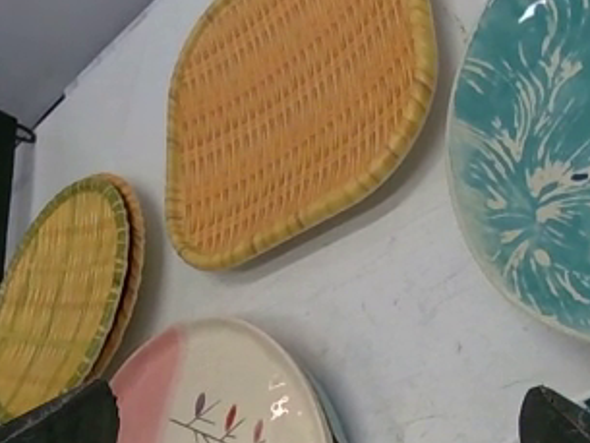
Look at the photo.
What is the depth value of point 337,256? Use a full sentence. Seen from the camera, point 337,256 lies at a depth of 39.0 cm.
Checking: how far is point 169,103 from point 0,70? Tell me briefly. Between point 169,103 and point 0,70, the distance is 29.2 cm.
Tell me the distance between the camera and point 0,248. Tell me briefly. The camera's distance to point 0,248 comes out to 64.1 cm.
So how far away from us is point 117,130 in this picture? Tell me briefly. The camera sees point 117,130 at a depth of 61.8 cm.
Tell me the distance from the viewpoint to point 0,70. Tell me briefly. The camera sees point 0,70 at a depth of 73.5 cm.
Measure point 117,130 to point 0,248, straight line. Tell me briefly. Between point 117,130 and point 0,248, the distance is 14.0 cm.
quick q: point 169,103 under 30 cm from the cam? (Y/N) N
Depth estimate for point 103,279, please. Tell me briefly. Point 103,279 appears at a camera distance of 50.2 cm.
